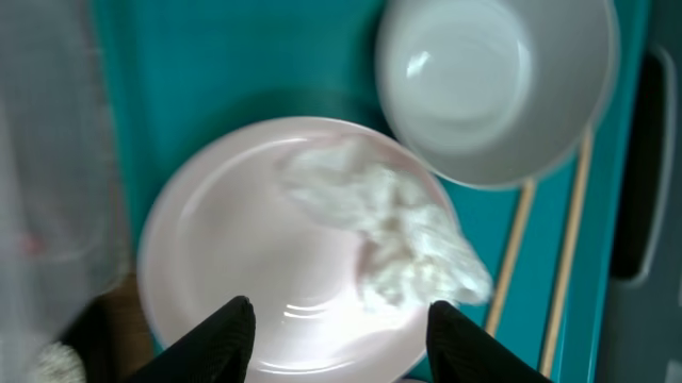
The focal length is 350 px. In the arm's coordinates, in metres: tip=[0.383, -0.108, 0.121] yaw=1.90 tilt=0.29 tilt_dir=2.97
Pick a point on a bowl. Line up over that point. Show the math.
Bowl: at (496, 67)
Spot straight below the gripper: (312, 209)
Error right in the image: about 0.112 m
Error up in the image: about 0.086 m
Image right, in the arm's axes = (cos(yaw), sin(yaw)) = (cos(1.90), sin(1.90)) = (-0.323, 0.946)
Image up, in the arm's axes = (-sin(yaw), cos(yaw)) = (-0.946, -0.323)
Move = error right * image right + error up * image up = 0.112 * (-0.323, 0.946) + 0.086 * (-0.946, -0.323) = (-0.118, 0.078) m
Target = tip + move = (0.383, -0.108) + (-0.118, 0.078) = (0.265, -0.030) m
Length of the move = sqrt((-0.118)^2 + 0.078^2) = 0.141 m
Lined up to begin with (within 0.02 m)? 0.141 >= 0.02, so no
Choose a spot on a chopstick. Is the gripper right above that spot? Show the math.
Chopstick: at (581, 166)
Spot straight below the gripper: (312, 209)
Error right in the image: about 0.184 m
Error up in the image: about 0.024 m
Image right, in the arm's axes = (cos(yaw), sin(yaw)) = (cos(1.90), sin(1.90)) = (-0.323, 0.946)
Image up, in the arm's axes = (-sin(yaw), cos(yaw)) = (-0.946, -0.323)
Move = error right * image right + error up * image up = 0.184 * (-0.323, 0.946) + 0.024 * (-0.946, -0.323) = (-0.082, 0.166) m
Target = tip + move = (0.383, -0.108) + (-0.082, 0.166) = (0.301, 0.058) m
Length of the move = sqrt((-0.082)^2 + 0.166^2) = 0.185 m
Lined up (within 0.02 m)? 0.185 >= 0.02, so no
